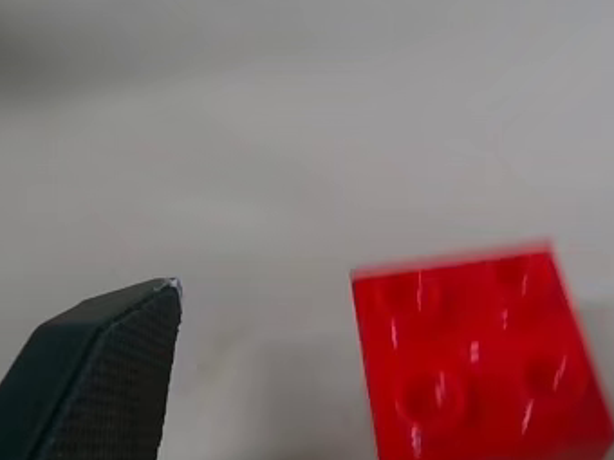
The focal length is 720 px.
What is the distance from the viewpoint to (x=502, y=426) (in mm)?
91

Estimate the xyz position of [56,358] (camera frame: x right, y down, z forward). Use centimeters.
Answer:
(-2.4, 1.3, 7.2)

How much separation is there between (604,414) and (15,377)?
7.0 cm

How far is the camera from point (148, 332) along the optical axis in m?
0.089

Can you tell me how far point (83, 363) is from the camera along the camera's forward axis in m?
0.072

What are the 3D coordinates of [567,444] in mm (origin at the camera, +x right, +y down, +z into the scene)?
(33, 28, 89)

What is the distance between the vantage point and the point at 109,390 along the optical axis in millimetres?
76

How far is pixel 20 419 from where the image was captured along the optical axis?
2.57 inches

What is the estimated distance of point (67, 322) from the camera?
0.258ft

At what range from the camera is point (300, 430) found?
0.389 ft

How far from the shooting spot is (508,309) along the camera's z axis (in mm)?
100

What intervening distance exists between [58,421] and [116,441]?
0.041 ft

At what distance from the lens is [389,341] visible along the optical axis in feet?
0.329

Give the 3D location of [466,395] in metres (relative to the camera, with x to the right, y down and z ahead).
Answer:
(0.021, 0.022, 0.094)
